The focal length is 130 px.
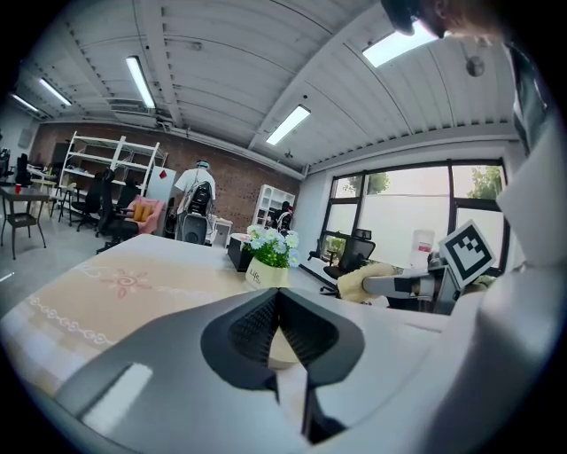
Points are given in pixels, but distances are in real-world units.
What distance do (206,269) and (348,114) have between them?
8.598 feet

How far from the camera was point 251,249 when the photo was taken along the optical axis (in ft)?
1.331

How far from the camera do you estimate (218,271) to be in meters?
0.393

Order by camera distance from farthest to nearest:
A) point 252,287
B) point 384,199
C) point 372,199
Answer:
1. point 372,199
2. point 384,199
3. point 252,287

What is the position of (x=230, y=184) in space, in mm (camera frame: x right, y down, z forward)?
(-1251, -1027, 3287)

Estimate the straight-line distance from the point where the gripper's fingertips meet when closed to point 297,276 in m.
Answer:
2.840

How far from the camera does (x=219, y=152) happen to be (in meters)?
3.060

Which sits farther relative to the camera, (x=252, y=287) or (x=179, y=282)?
(x=252, y=287)

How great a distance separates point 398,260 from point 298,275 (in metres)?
1.949

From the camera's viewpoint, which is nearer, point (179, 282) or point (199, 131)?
point (179, 282)

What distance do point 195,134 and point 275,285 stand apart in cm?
372.9

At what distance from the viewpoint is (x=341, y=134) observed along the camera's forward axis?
2132 mm

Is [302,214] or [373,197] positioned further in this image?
[302,214]

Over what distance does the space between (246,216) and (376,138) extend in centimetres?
341.4

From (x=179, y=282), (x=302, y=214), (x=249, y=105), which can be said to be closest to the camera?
(x=179, y=282)

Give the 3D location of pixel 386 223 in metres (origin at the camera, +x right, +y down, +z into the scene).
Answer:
(1.961, -0.008, 2.048)

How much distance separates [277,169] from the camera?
368.2cm

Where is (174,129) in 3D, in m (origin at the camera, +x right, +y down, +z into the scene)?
(-2.474, -2.274, 2.284)

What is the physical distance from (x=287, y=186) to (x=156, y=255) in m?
3.927

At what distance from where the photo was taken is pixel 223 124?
8.225 feet

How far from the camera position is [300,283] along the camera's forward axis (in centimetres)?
236.5

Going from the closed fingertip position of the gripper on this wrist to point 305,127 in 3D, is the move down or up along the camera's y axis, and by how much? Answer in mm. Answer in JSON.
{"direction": "up", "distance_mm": 1933}

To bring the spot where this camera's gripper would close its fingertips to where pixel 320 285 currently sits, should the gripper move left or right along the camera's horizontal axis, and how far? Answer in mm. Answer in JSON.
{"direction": "right", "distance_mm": 809}

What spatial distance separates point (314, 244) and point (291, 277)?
1052 mm

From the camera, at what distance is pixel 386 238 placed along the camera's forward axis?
2000 mm

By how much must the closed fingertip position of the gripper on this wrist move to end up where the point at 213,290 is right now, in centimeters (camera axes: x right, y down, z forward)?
(-16.8, 10.8, 17.7)

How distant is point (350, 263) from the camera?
1.997 m
